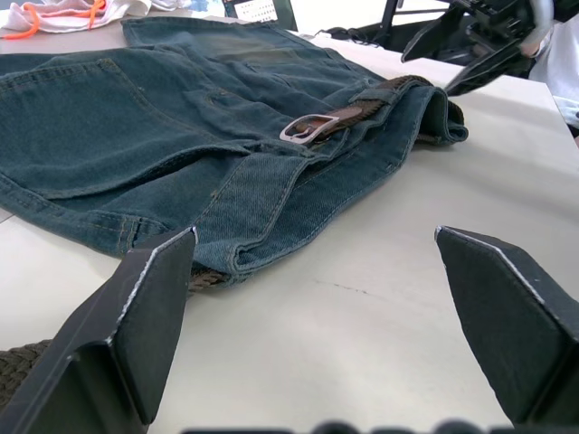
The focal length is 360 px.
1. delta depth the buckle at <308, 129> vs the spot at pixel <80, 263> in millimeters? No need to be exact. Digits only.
105
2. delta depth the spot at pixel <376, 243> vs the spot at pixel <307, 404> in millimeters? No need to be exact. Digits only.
83
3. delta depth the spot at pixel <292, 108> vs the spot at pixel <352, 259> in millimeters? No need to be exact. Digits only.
153
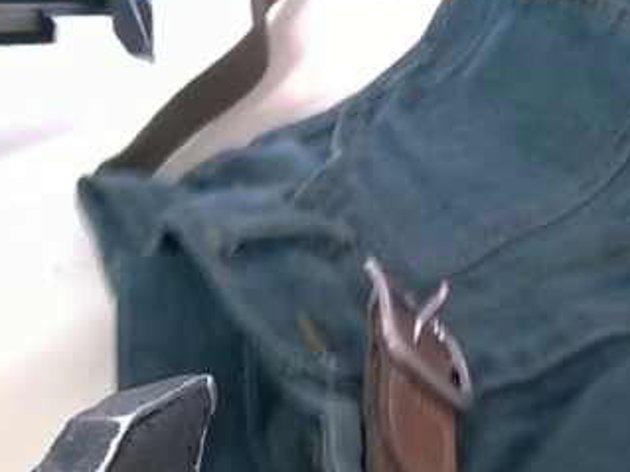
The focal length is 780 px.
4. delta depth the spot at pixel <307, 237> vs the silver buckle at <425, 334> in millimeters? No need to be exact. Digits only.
51
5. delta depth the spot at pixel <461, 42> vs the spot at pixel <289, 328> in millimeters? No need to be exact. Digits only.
170
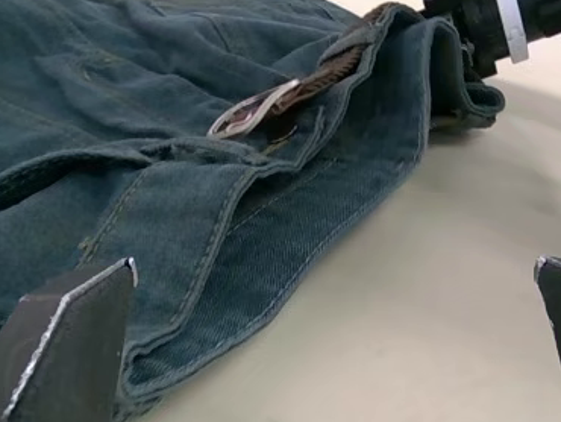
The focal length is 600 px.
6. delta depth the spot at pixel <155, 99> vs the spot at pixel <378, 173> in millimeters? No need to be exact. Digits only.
52
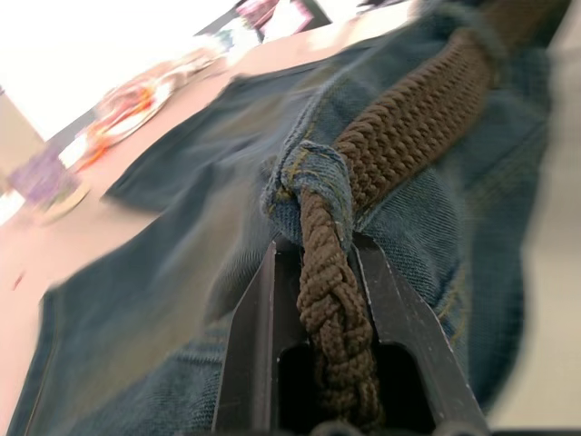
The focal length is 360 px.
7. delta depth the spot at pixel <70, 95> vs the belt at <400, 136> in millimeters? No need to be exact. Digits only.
616
